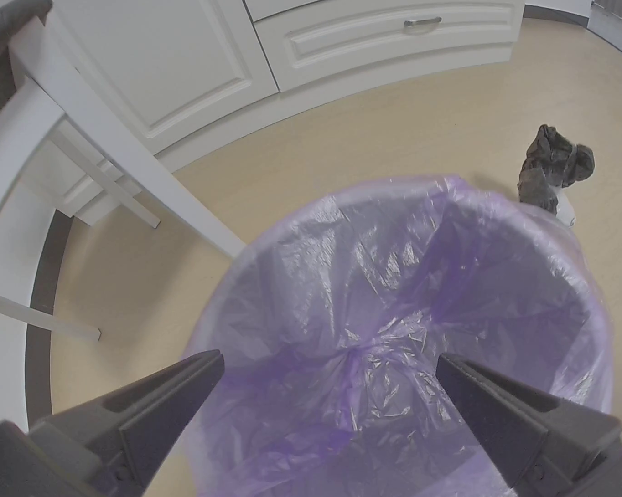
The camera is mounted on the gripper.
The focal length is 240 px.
**What is the distance between the camera and point (347, 45)? Use cm.**
Around 44.0 centimeters

**What is the distance between the camera and point (454, 240)? Use cm.**
Around 13.7 centimeters

**What is the distance between the camera and point (390, 242)? Use cm.**
Around 14.9 centimeters

**What is the distance between the camera and point (231, 380)? Use cm.**
Around 13.5 centimeters

**What is the distance between the camera and point (198, 62)? Use cm.**
Around 39.6 centimeters

**What is the distance between the camera and point (498, 103)? Use cm.**
Around 43.8 centimeters

**Are the camera and point (373, 270) separated by more than 20 centimeters? Yes or no?**
No

